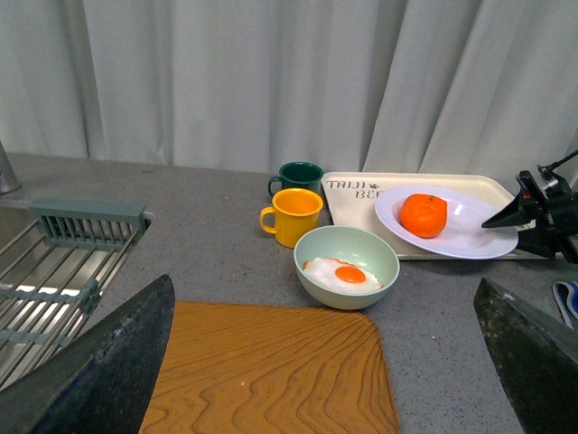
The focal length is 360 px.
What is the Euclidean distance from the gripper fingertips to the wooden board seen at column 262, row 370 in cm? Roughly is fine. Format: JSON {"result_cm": 30}
